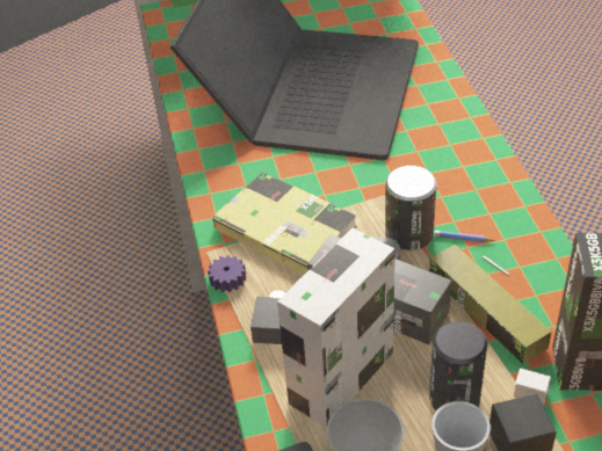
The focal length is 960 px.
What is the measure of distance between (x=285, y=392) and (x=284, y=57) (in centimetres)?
74.5

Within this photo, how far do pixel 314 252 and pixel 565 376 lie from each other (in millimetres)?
400

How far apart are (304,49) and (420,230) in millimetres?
558

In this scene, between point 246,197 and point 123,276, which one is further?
point 123,276

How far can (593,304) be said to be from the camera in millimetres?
1128

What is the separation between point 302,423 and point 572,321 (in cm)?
36.2

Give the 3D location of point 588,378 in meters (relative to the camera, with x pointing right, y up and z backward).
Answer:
(0.369, -0.196, -1.228)

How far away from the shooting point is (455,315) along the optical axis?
4.410 feet

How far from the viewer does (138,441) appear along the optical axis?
227.8 cm

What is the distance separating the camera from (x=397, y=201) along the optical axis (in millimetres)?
1372

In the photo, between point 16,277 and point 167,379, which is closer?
point 167,379

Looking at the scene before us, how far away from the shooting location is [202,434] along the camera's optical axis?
2.281 metres

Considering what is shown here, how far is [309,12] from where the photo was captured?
1931 mm

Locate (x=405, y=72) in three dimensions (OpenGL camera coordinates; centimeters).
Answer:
(19.0, 27.9, -174.7)

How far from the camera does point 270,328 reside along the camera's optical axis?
130.2cm

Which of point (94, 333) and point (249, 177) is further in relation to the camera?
point (94, 333)

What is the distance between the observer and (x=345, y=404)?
3.979ft
